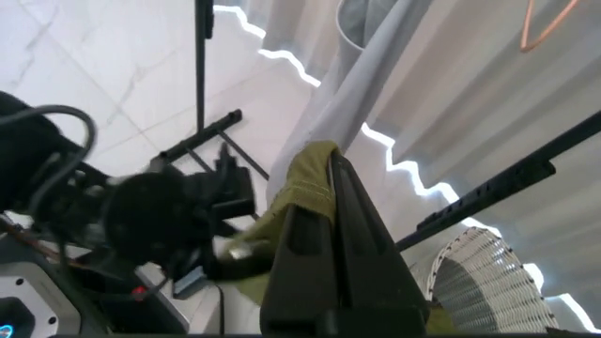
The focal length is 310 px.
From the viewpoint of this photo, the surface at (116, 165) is 101.1 cm away.
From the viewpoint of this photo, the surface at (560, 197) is 100.6 cm away.
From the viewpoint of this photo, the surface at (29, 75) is 108.6 cm away.
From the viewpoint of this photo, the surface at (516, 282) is 70.4 cm away.
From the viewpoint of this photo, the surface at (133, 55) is 126.3 cm away.
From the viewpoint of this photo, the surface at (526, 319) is 68.4 cm away.
